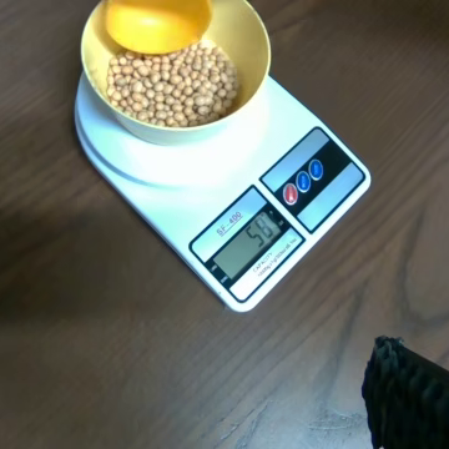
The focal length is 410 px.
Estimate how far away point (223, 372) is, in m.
0.274
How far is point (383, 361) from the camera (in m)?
0.090
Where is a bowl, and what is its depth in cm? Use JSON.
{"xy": [236, 33], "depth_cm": 27.7}
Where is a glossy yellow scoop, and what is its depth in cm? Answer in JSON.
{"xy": [154, 26], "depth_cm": 26.3}
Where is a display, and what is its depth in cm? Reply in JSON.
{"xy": [256, 237], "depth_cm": 28.7}
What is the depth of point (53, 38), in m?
0.352
